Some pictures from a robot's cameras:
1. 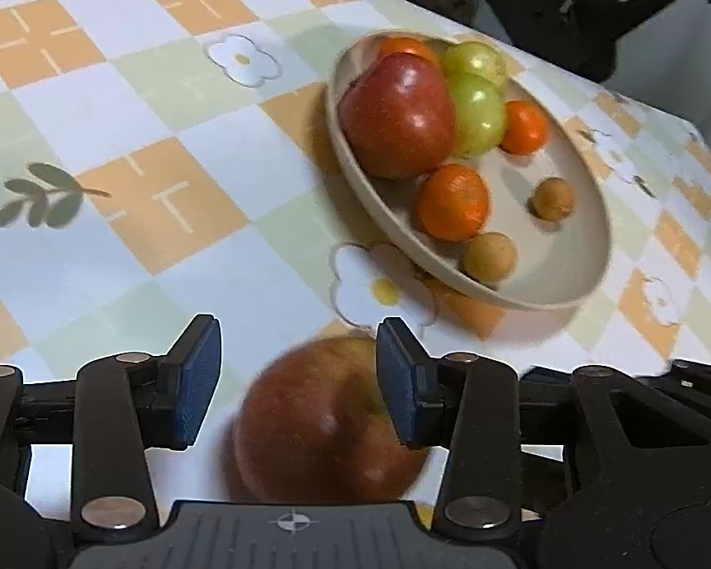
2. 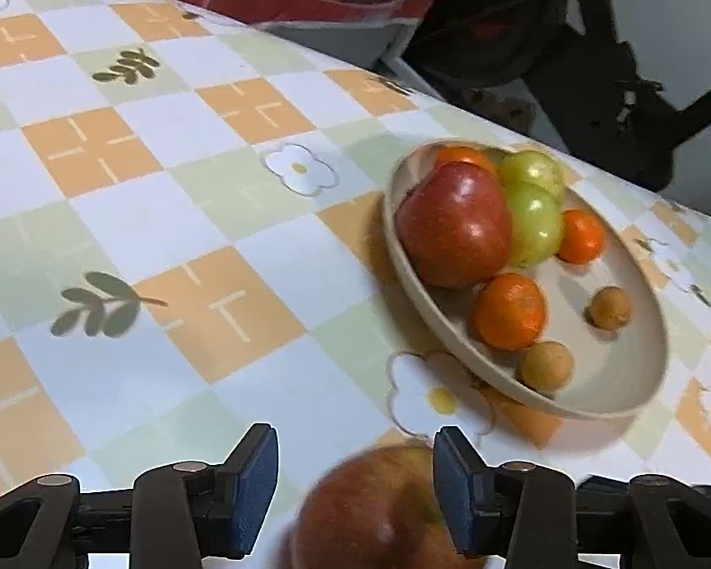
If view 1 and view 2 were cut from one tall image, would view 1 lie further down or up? down
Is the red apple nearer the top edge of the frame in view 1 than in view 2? yes
